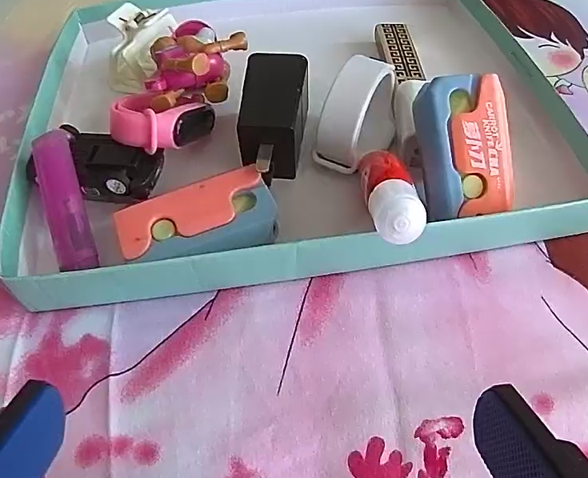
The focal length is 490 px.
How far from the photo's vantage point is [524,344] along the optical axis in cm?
18.9

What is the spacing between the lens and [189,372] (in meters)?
0.185

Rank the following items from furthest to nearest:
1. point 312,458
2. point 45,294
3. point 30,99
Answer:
point 30,99, point 45,294, point 312,458

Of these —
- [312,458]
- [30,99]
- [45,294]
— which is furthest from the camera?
[30,99]

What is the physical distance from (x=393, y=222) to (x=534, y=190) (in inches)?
4.48

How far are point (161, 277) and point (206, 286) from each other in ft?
0.065

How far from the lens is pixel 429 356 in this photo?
189mm

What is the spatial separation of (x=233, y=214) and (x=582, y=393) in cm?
16.8

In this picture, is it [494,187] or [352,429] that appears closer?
[352,429]

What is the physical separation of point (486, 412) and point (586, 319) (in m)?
0.128

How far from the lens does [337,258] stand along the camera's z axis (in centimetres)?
20.0

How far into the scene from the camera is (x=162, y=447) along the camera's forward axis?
0.166 m

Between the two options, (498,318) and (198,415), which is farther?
(498,318)

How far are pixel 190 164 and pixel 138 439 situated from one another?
0.459 feet

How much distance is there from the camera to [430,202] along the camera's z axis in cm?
21.2

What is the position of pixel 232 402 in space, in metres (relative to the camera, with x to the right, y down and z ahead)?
(-0.023, 0.062, 0.178)

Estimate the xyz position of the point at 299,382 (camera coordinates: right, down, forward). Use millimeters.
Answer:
(3, 55, 184)

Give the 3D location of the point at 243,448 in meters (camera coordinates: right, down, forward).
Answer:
(-0.018, 0.076, 0.167)

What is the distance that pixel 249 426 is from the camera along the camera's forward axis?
17.2 centimetres

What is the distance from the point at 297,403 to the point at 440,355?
0.198ft

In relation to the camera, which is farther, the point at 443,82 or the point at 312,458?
the point at 443,82

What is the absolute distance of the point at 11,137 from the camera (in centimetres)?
27.6

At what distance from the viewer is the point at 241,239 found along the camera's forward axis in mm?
207
